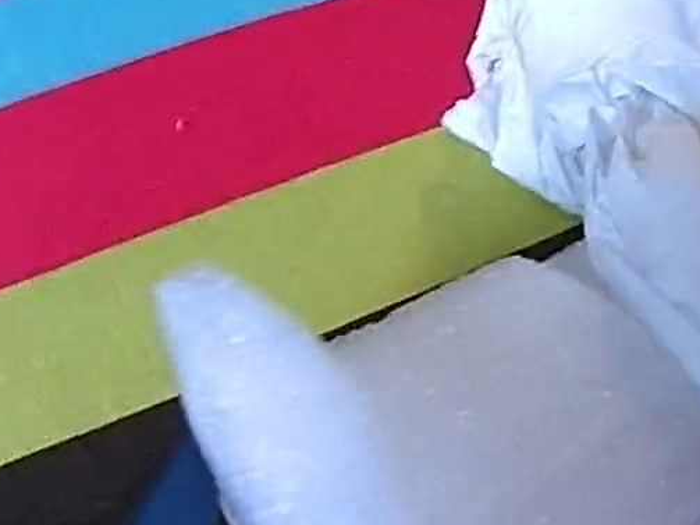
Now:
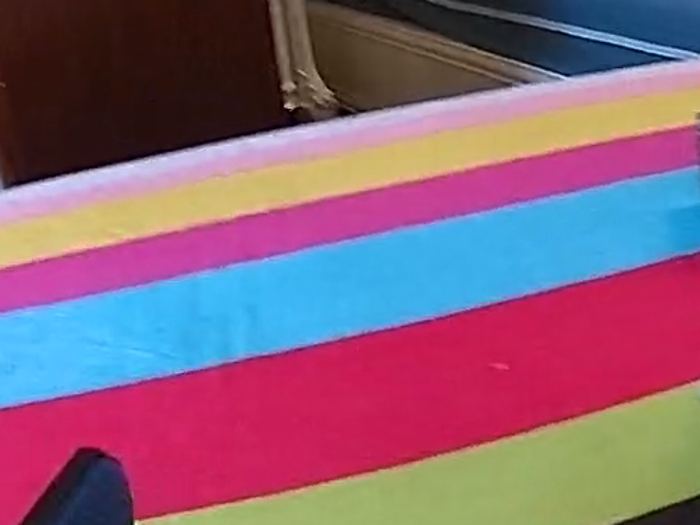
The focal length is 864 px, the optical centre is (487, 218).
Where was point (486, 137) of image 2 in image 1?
out of view
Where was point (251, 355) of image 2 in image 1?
out of view
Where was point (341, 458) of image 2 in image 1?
out of view
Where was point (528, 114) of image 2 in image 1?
out of view
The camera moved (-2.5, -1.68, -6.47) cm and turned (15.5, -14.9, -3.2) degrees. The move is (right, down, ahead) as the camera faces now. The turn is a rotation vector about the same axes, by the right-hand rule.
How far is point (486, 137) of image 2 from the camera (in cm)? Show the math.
In image 1: out of view, so can't triangulate
Estimated depth ≈ 43.3 cm
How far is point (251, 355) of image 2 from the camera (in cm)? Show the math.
In image 1: out of view, so can't triangulate
Estimated depth ≈ 29.2 cm
